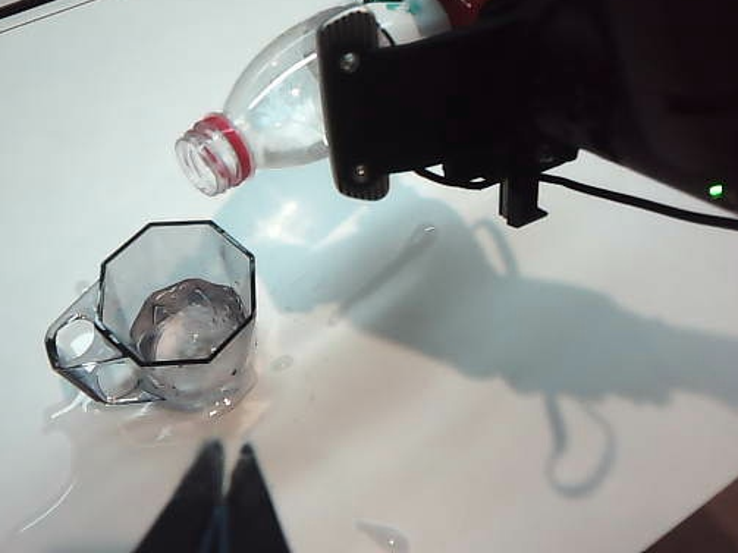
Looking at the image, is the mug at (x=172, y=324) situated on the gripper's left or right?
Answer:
Horizontally, the mug at (x=172, y=324) is offset from the gripper to the left.
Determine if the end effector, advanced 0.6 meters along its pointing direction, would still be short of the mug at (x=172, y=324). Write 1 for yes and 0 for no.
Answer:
0
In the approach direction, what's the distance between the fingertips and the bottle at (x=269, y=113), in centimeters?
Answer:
The bottle at (x=269, y=113) lies ahead of the gripper tips, along the gripper axis, by 19.3 centimeters.
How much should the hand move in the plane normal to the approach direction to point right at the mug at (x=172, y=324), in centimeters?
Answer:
The sideways and vertical offset from the gripper's axis to the mug at (x=172, y=324) is 6.9 centimeters to the left and 18.6 centimeters down.
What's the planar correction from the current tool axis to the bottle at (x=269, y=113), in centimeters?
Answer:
The in-plane displacement from the gripper axis to the bottle at (x=269, y=113) amounts to 0.3 centimeters to the left and 2.1 centimeters down.
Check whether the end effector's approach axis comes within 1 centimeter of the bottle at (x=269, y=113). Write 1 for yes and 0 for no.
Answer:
0
